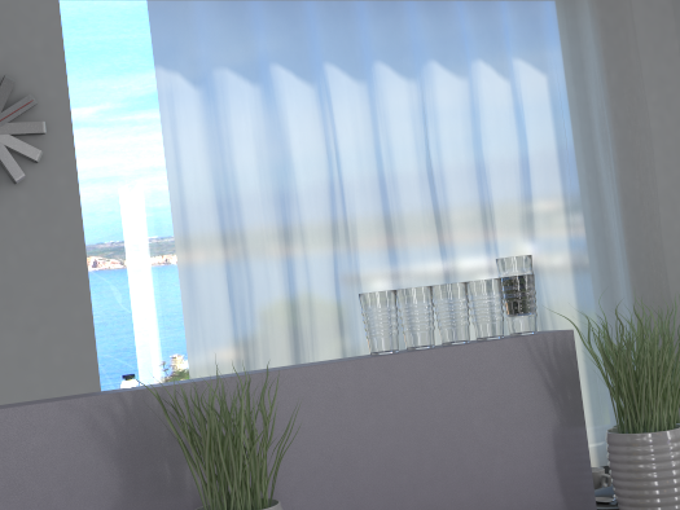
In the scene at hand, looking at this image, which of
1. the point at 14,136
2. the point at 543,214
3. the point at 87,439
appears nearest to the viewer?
the point at 87,439

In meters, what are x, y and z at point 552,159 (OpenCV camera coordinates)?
(1.09, -0.49, 6.09)

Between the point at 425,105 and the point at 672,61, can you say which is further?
the point at 672,61

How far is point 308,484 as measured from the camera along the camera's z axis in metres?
2.05

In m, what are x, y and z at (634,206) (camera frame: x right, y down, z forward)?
(1.57, -0.26, 6.35)

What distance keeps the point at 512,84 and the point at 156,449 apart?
14.5 feet

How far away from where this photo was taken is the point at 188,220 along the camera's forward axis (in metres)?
5.16

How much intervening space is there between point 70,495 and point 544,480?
945mm

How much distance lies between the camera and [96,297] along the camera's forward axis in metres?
5.10

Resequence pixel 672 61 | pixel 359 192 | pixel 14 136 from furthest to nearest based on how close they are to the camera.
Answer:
pixel 672 61
pixel 359 192
pixel 14 136

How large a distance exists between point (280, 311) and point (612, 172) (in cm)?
208

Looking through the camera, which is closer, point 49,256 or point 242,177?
point 49,256

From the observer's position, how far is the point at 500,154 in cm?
596

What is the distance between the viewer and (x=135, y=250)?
5.21m

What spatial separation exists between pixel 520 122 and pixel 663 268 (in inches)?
45.3

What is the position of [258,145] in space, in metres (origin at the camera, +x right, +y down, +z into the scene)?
(-0.38, -0.51, 5.29)

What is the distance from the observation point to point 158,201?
528cm

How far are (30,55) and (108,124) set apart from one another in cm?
55

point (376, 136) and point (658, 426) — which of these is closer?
point (658, 426)

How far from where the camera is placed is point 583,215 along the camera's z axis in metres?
6.21

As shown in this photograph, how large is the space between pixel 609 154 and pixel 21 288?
10.6 ft

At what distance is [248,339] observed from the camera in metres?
5.23
